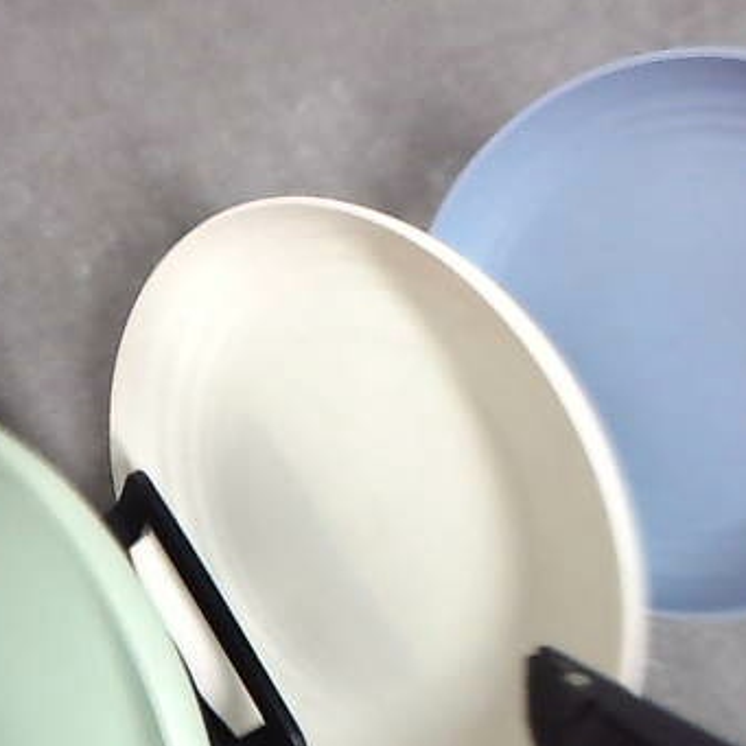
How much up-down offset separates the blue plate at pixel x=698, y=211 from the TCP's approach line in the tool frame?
About 1.5 in up.
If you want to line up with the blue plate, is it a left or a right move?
Right for the blue plate.
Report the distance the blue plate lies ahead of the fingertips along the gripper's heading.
Looks like 10.1 in.
